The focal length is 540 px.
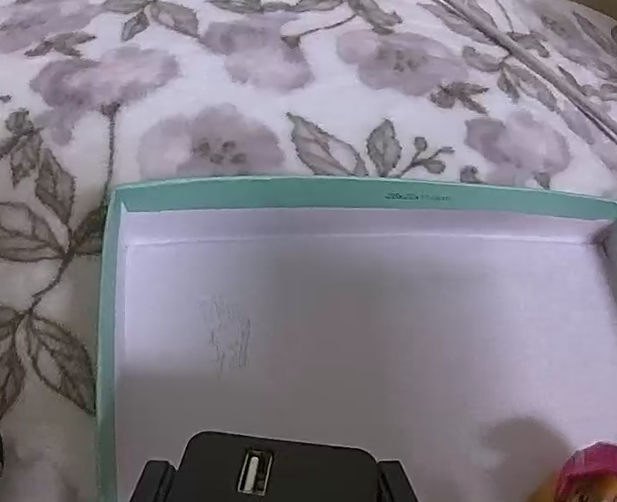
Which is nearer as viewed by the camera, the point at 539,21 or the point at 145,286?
the point at 145,286

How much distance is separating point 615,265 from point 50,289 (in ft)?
0.837

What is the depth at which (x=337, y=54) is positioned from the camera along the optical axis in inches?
11.07

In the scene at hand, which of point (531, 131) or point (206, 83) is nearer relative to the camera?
point (206, 83)

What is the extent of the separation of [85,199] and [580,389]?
0.219 meters

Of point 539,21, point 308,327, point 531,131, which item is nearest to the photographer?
point 308,327

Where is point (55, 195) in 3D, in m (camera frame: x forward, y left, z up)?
(0.206, 0.103, 0.026)

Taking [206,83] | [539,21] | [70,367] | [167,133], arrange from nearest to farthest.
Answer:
[70,367]
[167,133]
[206,83]
[539,21]

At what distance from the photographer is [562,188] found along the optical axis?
26.5 centimetres

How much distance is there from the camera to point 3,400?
16.1cm

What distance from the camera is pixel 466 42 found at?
0.316 meters

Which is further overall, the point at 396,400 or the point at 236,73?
the point at 236,73

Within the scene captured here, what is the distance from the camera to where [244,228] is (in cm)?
20.5

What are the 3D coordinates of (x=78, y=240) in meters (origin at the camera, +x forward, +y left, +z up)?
(0.197, 0.088, 0.006)

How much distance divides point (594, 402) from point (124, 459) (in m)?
0.187

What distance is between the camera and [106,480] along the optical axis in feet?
0.435

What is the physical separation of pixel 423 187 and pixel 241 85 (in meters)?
0.107

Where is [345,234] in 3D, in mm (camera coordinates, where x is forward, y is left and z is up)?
(216, -15, 7)

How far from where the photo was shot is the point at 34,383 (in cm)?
16.6

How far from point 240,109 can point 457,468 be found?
17.9 centimetres

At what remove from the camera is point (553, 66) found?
0.330 m

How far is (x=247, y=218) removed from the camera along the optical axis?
0.201 m

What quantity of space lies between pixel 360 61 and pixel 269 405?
0.192 m
